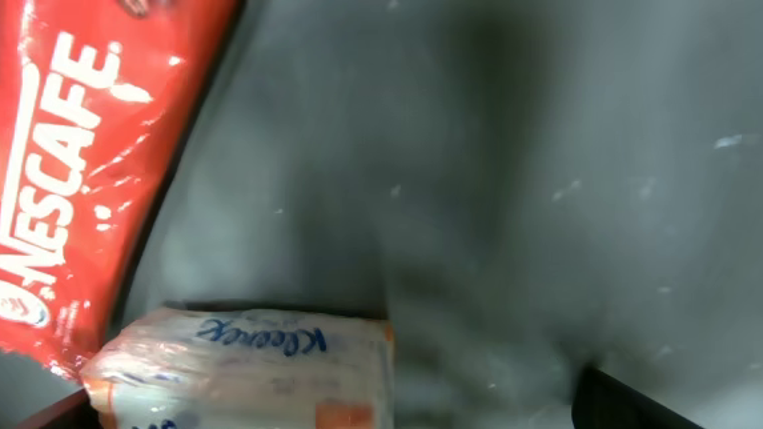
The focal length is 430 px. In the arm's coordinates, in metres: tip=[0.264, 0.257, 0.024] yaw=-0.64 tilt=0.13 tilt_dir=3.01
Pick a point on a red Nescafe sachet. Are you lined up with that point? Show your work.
Red Nescafe sachet: pixel (72, 173)
Going straight down, the gripper lands at: (358, 370)
Error right in the picture ≈ -0.045 m
Error up in the picture ≈ 0.052 m
Picture right, in the arm's axes = (cos(yaw), sin(yaw)) = (cos(-0.64), sin(-0.64)) = (0.802, -0.597)
Picture up, in the arm's axes = (-sin(yaw), cos(yaw)) = (0.597, 0.802)
Move = error right × picture right + error up × picture up = -0.045 × (0.802, -0.597) + 0.052 × (0.597, 0.802) = (-0.005, 0.069) m
Target = tip + move = (0.264, 0.257) + (-0.005, 0.069) = (0.259, 0.326) m
Length of the move = √((-0.005)² + 0.069²) = 0.069 m
Lined up (within 0.02 m)? 0.069 ≥ 0.02, so no
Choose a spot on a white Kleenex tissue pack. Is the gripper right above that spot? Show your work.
White Kleenex tissue pack: pixel (252, 392)
Going straight down, the gripper lands at: (358, 370)
Error right in the picture ≈ -0.015 m
Error up in the picture ≈ 0.019 m, after correcting for the viewing angle (in raw pixels, the point is below the landing spot)
Picture right, in the arm's axes = (cos(yaw), sin(yaw)) = (cos(-0.64), sin(-0.64)) = (0.802, -0.597)
Picture up, in the arm's axes = (-sin(yaw), cos(yaw)) = (0.597, 0.802)
Move = error right × picture right + error up × picture up = -0.015 × (0.802, -0.597) + 0.019 × (0.597, 0.802) = (-0.001, 0.024) m
Target = tip + move = (0.264, 0.257) + (-0.001, 0.024) = (0.263, 0.281) m
Length of the move = √((-0.001)² + 0.024²) = 0.024 m
Lined up (within 0.02 m)? 0.024 ≥ 0.02, so no
